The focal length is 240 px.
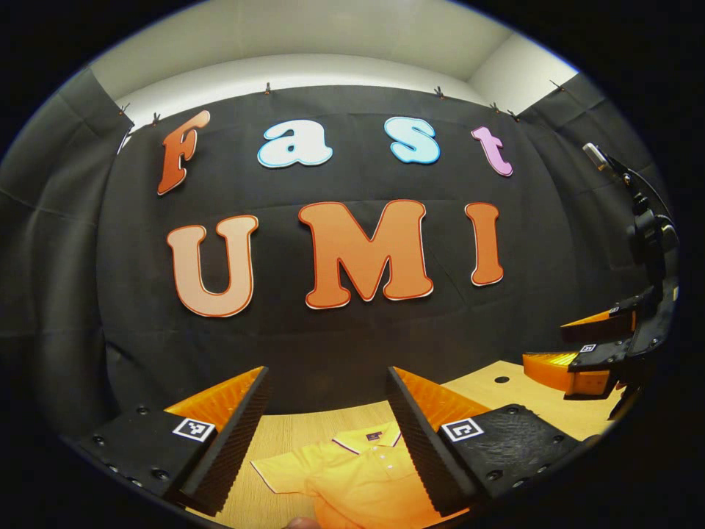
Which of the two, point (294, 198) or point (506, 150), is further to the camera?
point (506, 150)

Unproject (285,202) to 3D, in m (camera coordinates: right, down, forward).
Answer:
(-0.193, -0.208, 0.646)

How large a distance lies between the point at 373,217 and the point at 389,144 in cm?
32.7

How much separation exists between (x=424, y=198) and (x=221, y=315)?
2.496 feet

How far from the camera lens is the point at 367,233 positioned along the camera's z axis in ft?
2.246

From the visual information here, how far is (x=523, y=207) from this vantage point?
0.833 metres

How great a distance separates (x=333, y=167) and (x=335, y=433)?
2.886 feet

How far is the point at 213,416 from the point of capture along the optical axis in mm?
71

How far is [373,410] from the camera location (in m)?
0.594

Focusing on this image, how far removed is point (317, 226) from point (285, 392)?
588 mm

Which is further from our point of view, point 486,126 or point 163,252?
point 486,126

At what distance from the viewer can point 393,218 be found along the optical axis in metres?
0.699

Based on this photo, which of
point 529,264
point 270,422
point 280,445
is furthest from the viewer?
point 529,264

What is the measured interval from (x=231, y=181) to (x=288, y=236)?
28.3 cm

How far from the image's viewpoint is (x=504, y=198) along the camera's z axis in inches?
31.84

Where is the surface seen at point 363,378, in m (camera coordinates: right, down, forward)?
(0.044, 0.403, 0.659)

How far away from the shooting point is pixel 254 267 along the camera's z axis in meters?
0.617

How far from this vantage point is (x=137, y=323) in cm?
50.9

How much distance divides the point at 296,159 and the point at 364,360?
2.426ft

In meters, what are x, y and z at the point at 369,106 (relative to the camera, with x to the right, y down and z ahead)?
(0.085, -0.698, 0.724)

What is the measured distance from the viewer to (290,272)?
634mm

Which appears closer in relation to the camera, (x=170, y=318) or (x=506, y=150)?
(x=170, y=318)

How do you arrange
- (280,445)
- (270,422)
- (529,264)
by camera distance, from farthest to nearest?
(529,264)
(270,422)
(280,445)
